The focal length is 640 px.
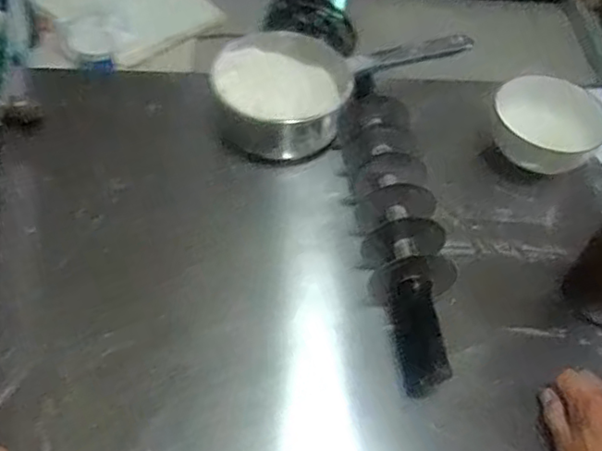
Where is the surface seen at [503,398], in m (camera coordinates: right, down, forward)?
(0.188, 0.161, 0.589)

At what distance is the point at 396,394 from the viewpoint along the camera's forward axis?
0.596 meters

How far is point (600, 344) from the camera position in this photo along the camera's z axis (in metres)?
0.641

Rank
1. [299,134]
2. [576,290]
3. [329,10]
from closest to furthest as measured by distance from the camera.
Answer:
[576,290] < [299,134] < [329,10]

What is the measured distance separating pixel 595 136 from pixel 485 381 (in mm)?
366

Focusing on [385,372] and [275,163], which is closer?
[385,372]

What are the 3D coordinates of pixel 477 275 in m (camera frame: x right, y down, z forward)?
(0.190, 0.054, 0.683)

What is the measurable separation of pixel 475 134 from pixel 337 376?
1.162 feet

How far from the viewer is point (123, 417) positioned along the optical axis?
55.4cm

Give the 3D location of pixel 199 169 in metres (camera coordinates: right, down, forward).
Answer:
(-0.135, -0.074, 0.847)

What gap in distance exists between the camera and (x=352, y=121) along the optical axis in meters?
0.767

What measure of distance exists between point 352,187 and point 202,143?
25.0 centimetres

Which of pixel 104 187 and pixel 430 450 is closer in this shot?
pixel 430 450

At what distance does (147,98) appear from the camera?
850 mm

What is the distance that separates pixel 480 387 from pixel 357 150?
310 millimetres

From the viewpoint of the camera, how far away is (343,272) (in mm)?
661

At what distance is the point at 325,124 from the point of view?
0.750 metres

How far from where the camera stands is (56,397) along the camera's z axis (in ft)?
1.824

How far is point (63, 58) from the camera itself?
1.166 metres

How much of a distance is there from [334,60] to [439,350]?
0.398 meters

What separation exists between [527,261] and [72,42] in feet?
2.698

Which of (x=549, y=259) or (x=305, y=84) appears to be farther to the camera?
(x=305, y=84)

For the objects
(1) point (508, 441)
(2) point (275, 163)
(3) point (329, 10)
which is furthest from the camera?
(3) point (329, 10)
